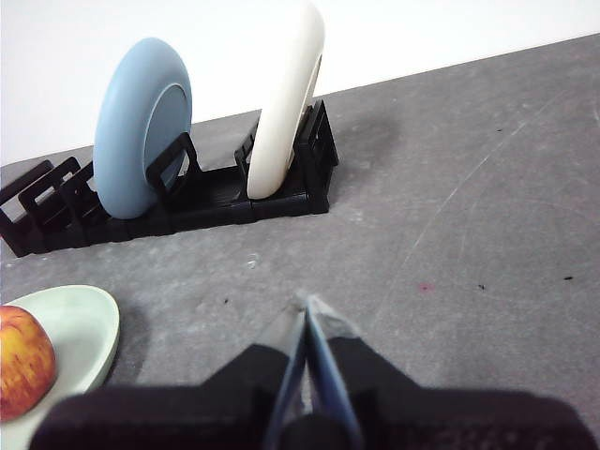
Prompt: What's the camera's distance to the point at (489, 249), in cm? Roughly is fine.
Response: 31 cm

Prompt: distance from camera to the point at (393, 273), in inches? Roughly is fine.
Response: 13 in

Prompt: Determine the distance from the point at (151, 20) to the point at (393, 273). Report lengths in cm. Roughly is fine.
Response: 66 cm

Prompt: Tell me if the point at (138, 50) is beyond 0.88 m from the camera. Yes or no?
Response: no

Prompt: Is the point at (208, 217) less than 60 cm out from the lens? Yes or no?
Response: yes

